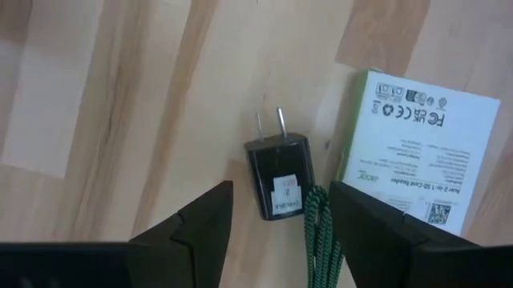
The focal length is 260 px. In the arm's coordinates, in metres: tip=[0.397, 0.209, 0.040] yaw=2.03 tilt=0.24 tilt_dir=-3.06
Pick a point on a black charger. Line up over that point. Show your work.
Black charger: pixel (278, 152)
Going straight down, the gripper lands at: (275, 177)
Gap right in the image ≈ 0.001 m
Gap up in the image ≈ 0.012 m
Image right, in the arm's axes = (cos(yaw), sin(yaw)) = (cos(2.03), sin(2.03)) = (-0.443, 0.896)
Image up, in the arm's axes = (-sin(yaw), cos(yaw)) = (-0.896, -0.443)
Move = gap right * image right + gap up * image up = 0.001 * (-0.443, 0.896) + 0.012 * (-0.896, -0.443) = (-0.011, -0.004) m
New position = tip + move = (0.397, 0.209) + (-0.011, -0.004) = (0.386, 0.205) m
Distance to move = sqrt((-0.011)^2 + (-0.004)^2) = 0.012 m
Lined up already (within 0.02 m)? 0.012 < 0.02, so yes
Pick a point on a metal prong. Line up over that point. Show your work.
Metal prong: pixel (278, 110)
Going straight down, the gripper lands at: (275, 177)
Gap right in the image ≈ 0.006 m
Gap up in the image ≈ 0.033 m
Image right, in the arm's axes = (cos(yaw), sin(yaw)) = (cos(2.03), sin(2.03)) = (-0.443, 0.896)
Image up, in the arm's axes = (-sin(yaw), cos(yaw)) = (-0.896, -0.443)
Move = gap right * image right + gap up * image up = 0.006 * (-0.443, 0.896) + 0.033 * (-0.896, -0.443) = (-0.032, -0.009) m
New position = tip + move = (0.397, 0.209) + (-0.032, -0.009) = (0.365, 0.200) m
Distance to move = sqrt((-0.032)^2 + (-0.009)^2) = 0.033 m
Lined up already (within 0.02 m)? 0.033 >= 0.02, so no
